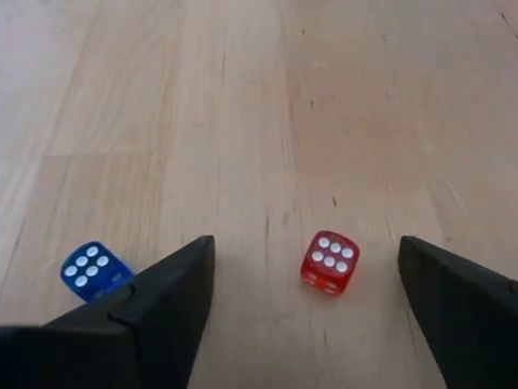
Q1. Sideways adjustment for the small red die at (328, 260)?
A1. right 3 millimeters

